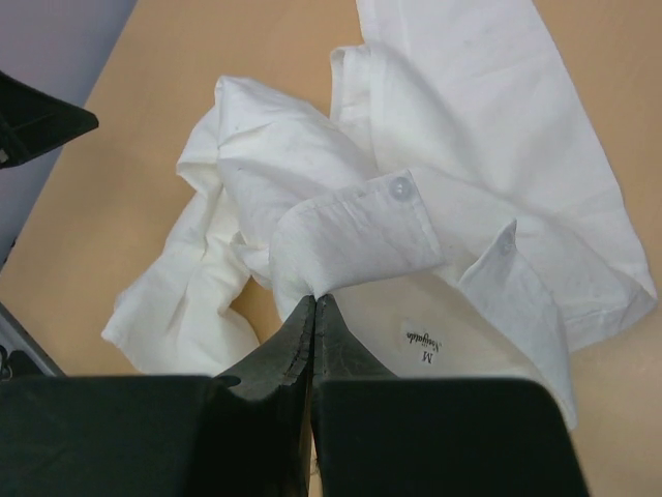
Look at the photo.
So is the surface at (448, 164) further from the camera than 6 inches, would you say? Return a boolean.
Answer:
True
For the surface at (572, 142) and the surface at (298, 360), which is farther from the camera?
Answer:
Farther: the surface at (572, 142)
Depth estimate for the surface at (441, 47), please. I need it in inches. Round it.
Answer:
It's about 15 inches away.
